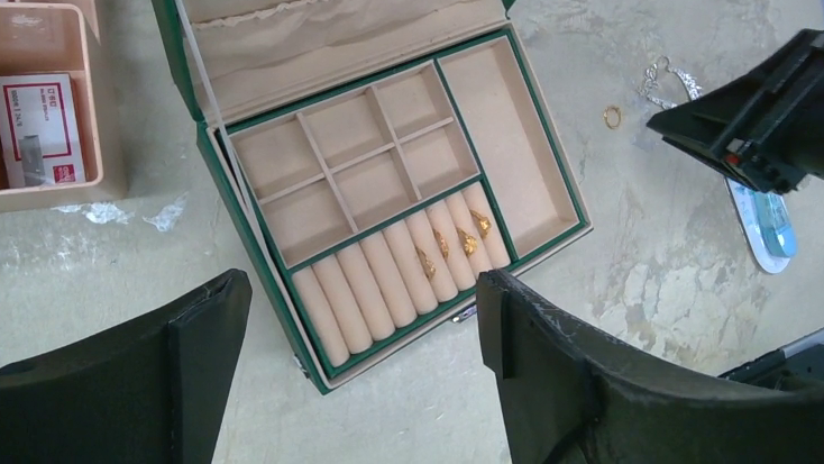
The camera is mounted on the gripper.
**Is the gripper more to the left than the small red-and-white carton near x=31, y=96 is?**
no

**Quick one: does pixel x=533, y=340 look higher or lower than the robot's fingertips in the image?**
lower

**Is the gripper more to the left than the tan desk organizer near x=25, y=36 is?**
no

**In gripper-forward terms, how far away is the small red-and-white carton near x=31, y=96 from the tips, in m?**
0.141 m

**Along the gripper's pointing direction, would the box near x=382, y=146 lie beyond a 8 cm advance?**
yes

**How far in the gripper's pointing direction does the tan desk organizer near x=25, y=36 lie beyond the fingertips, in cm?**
13.7 cm

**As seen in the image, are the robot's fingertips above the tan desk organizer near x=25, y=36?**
no

